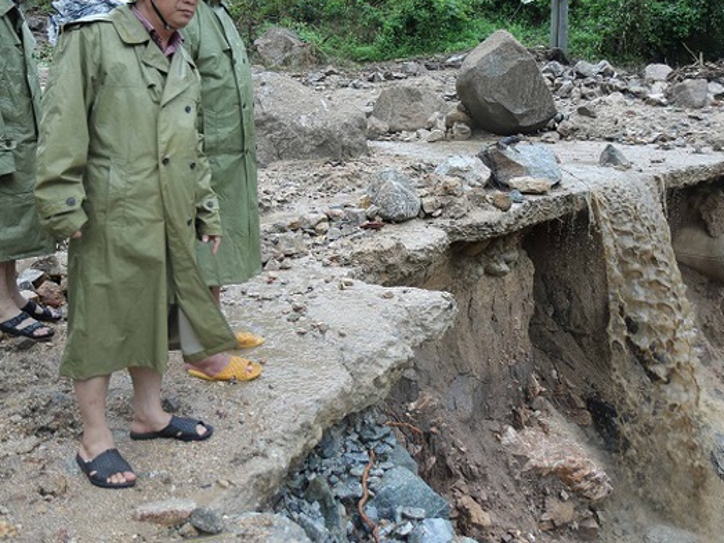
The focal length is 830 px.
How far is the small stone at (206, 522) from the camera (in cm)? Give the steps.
Edges: (188, 521), (223, 521)
Real size ~ 10.3 cm
Size in the image = 223 - 188 = 35 px
Depth = focal length * real size / size in the image = 830 * 10.3 / 35 = 244.3 cm
